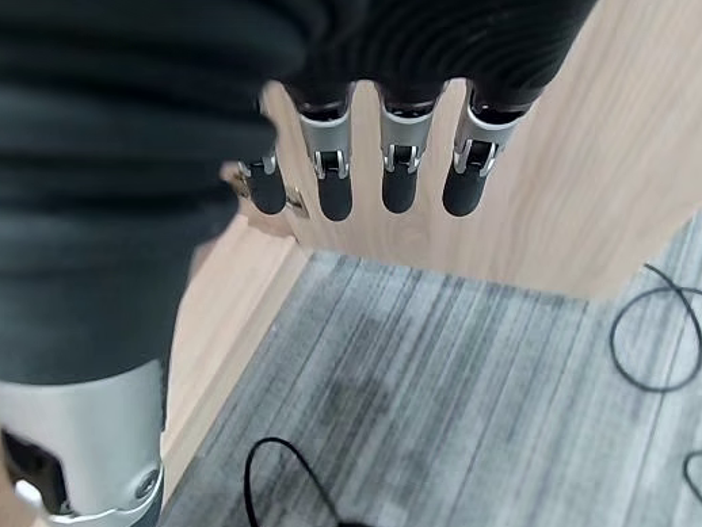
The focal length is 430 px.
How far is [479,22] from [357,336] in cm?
57.3

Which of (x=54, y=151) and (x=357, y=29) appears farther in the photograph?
(x=357, y=29)

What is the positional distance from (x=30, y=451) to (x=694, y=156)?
437 mm

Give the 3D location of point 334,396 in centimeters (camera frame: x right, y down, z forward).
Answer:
(-2.4, 19.1, 59.5)

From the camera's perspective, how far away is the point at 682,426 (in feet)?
1.77

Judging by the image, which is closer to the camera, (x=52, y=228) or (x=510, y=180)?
(x=52, y=228)

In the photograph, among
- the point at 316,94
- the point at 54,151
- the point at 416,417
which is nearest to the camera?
the point at 54,151

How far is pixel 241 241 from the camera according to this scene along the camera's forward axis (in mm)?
656

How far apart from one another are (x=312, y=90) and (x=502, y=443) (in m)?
0.56

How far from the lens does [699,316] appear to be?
23.72 inches

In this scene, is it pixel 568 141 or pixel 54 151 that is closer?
pixel 54 151

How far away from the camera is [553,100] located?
34.4 centimetres

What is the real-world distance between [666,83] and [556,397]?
0.40 metres

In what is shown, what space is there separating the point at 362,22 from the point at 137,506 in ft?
0.29

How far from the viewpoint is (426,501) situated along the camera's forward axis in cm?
52.2

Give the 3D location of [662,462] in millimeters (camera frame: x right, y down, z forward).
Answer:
(372, 240, 522)

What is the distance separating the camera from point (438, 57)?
0.09 metres

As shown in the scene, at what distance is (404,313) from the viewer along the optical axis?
0.64m

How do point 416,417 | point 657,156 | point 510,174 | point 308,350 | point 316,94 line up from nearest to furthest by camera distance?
point 316,94 < point 657,156 < point 510,174 < point 416,417 < point 308,350

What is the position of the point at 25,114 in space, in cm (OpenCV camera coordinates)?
(-2.8, -1.3, 3.6)

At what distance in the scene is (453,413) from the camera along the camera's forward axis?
57.0 centimetres

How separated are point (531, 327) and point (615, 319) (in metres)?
0.11

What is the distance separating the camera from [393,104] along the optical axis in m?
0.12
